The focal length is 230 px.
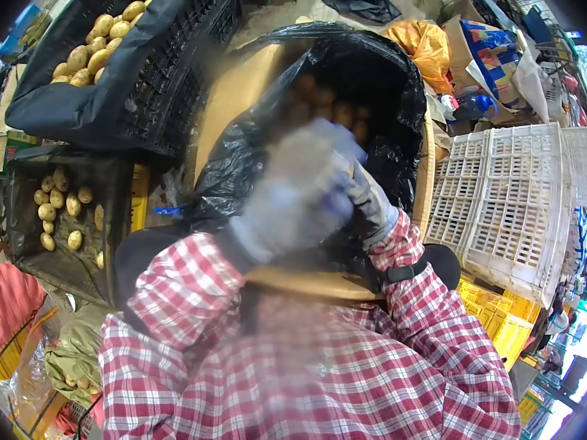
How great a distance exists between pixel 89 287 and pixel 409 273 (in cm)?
78.7

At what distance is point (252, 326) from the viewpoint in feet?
1.158

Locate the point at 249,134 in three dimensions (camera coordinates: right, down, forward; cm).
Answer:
(-6.3, -12.4, 30.7)

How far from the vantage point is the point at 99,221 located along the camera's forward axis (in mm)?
515

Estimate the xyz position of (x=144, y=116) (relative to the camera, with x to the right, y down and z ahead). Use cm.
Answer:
(-29.0, -20.5, 33.7)

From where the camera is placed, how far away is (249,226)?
242 millimetres

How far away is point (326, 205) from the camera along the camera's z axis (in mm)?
210

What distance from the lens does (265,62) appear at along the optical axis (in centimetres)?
30.4

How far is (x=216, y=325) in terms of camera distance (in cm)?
31.3

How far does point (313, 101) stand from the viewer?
536mm

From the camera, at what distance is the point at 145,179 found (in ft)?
1.908

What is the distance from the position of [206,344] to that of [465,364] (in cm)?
34.8

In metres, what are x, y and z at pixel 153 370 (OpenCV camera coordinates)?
(-0.138, 0.148, 0.154)

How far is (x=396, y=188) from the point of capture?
1.475 feet
